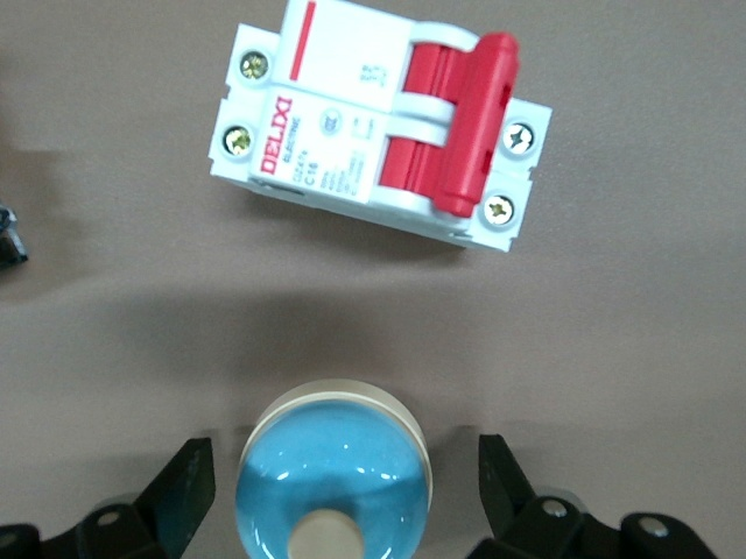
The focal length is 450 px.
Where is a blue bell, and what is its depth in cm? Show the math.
Pixel: (335, 472)
Opposite edges: (239, 468), (430, 468)
Size in the image = 430 − 239 = 191 px
Real size ≈ 5.7 cm
Depth = focal length × real size ÷ size in the image = 450 × 5.7 ÷ 191 = 13.4 cm
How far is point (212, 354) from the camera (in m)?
0.152
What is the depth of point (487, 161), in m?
0.080
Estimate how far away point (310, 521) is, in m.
0.116
